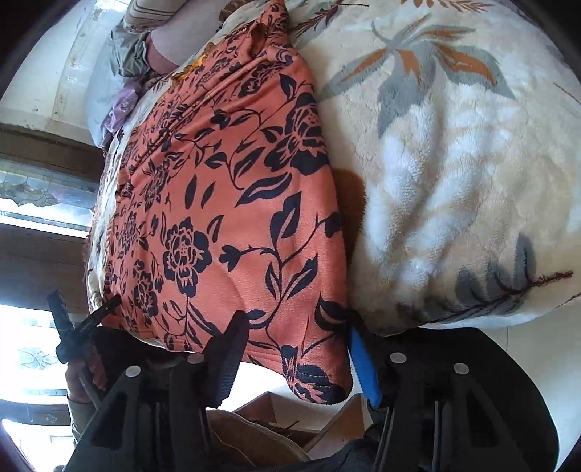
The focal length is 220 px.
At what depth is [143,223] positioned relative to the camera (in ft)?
0.790

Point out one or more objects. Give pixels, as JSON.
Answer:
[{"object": "pale wall", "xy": [55, 72]}, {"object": "patterned-glass window", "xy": [33, 196]}]

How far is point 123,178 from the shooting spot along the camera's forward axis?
1.153 ft

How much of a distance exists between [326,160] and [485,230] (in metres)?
0.092

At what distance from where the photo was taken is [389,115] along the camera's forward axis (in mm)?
101

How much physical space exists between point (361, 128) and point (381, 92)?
1.28 inches

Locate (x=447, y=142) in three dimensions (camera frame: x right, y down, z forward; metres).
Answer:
(0.078, -0.058, 0.083)

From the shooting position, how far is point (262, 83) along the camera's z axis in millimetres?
161

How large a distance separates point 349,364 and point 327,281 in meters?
0.047

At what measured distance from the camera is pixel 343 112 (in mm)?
121

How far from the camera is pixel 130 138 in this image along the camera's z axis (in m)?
0.374

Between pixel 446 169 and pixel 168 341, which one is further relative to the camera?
pixel 168 341

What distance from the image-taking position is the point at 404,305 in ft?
0.344

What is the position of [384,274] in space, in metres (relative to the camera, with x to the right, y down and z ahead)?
(0.045, 0.009, 0.105)

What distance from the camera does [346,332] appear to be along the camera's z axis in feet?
0.353

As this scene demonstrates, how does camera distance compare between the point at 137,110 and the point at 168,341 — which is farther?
the point at 137,110

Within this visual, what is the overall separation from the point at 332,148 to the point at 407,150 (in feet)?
0.153

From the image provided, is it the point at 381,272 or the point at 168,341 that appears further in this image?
the point at 168,341
